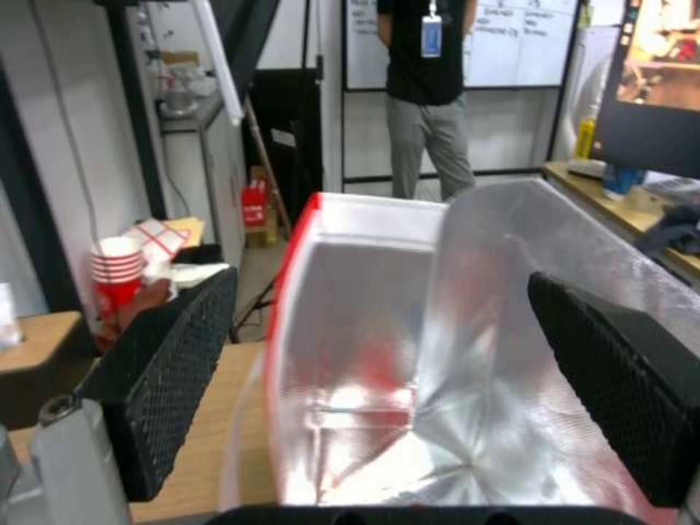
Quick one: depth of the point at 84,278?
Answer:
approx. 0.8 m
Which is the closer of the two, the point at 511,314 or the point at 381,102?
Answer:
the point at 511,314
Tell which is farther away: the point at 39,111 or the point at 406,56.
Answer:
the point at 406,56
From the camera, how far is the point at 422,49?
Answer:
approx. 1.5 m
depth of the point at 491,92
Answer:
approx. 2.4 m
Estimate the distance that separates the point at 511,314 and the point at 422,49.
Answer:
approx. 1.4 m
